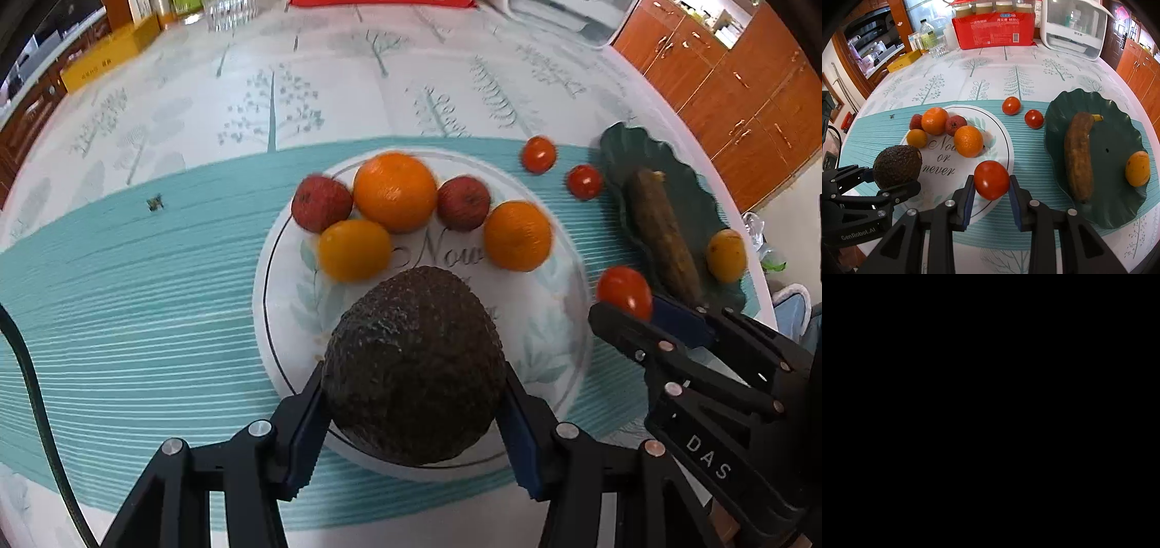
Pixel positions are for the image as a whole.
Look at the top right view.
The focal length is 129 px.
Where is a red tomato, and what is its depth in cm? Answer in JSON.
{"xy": [992, 179], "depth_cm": 10.3}
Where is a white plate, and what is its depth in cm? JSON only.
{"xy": [1002, 130], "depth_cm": 18.9}
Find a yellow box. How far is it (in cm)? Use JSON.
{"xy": [903, 62], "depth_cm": 41.4}
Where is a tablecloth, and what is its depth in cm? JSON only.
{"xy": [991, 80], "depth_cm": 25.8}
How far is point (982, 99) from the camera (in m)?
0.23
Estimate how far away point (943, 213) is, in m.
0.07
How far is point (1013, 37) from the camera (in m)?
0.34
